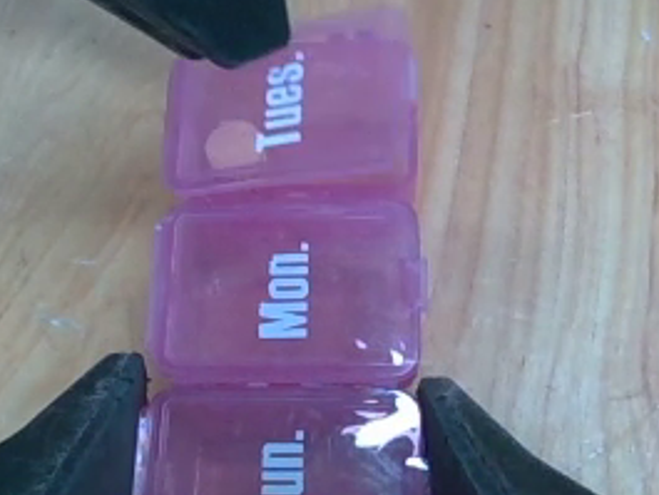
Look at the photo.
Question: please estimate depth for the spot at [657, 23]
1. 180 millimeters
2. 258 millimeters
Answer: 1

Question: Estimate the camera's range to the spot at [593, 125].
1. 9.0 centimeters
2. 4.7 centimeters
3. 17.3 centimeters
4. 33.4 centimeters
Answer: 3

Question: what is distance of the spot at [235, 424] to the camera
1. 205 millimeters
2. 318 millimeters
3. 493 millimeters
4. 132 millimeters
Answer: 4

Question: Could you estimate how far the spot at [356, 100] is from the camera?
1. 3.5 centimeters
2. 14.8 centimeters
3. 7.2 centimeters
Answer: 2

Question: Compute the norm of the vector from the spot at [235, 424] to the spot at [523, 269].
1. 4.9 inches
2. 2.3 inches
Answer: 2

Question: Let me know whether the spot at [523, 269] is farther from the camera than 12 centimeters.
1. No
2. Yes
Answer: 2

